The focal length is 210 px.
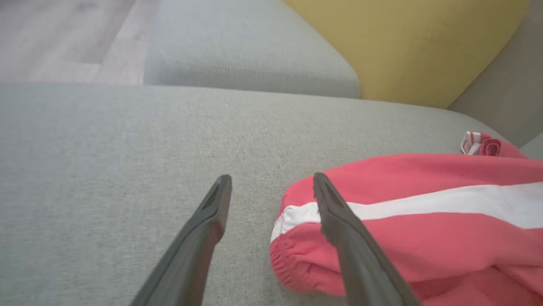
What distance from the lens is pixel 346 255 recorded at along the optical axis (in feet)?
0.223

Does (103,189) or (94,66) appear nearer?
(103,189)

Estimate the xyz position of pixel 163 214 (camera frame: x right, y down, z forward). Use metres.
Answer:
(-0.083, 0.047, 0.157)

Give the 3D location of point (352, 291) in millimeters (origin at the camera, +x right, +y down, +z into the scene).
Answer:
(25, 43, 62)

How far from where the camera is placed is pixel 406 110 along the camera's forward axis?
17.01 inches

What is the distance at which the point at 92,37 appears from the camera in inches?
41.16

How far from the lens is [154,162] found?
0.189 meters

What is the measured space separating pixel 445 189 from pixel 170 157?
23.9 cm

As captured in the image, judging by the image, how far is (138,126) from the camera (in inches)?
8.68

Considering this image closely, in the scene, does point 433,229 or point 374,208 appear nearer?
point 433,229

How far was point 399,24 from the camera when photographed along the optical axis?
538mm

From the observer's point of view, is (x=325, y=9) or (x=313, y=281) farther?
(x=325, y=9)

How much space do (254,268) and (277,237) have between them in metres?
0.031

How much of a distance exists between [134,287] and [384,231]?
155 mm

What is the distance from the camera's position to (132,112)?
0.237m

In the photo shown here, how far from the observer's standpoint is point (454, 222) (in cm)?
12.4

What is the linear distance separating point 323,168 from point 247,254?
4.88 inches

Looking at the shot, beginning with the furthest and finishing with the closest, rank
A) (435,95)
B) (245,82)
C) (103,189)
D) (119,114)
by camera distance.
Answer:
(435,95), (245,82), (119,114), (103,189)

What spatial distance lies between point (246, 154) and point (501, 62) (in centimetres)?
80.3

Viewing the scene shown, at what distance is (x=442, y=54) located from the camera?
504 millimetres

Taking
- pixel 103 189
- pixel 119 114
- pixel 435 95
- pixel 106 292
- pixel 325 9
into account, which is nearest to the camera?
pixel 106 292

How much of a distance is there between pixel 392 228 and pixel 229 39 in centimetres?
50.8

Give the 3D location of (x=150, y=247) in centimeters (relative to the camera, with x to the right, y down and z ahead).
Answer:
(-8.4, 6.6, 14.0)
